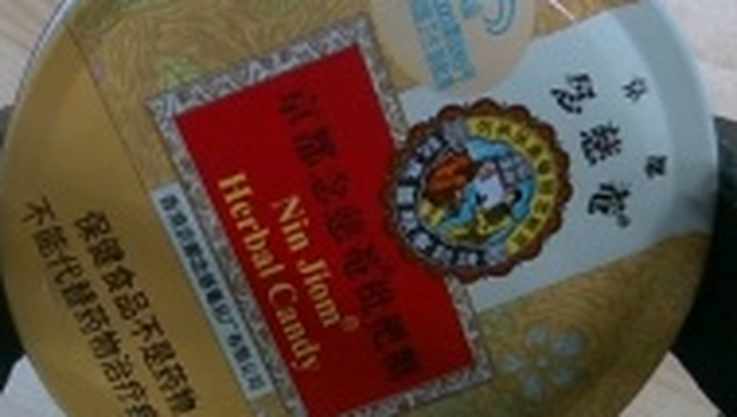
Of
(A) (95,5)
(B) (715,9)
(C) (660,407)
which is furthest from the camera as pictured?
(C) (660,407)

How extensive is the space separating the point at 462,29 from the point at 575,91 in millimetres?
11

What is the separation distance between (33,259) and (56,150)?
10mm

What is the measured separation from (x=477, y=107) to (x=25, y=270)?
0.040m

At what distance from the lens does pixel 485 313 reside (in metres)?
0.077

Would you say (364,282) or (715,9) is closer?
(364,282)

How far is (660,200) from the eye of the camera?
0.076 m

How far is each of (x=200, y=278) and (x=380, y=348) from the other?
17 mm

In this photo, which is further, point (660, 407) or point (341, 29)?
point (660, 407)

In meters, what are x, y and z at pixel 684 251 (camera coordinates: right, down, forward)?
(0.027, 0.003, 0.078)

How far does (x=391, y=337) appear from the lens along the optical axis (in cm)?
7.6

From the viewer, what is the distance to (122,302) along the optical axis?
0.072 m

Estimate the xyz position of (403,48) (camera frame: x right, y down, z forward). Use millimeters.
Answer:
(3, -13, 67)

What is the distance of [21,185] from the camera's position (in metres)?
0.068

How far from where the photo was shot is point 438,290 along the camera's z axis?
0.075 m

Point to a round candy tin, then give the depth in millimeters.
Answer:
[356, 189], 70 millimeters

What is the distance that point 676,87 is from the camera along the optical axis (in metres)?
0.072

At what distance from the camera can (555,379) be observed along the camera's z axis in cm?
8.1
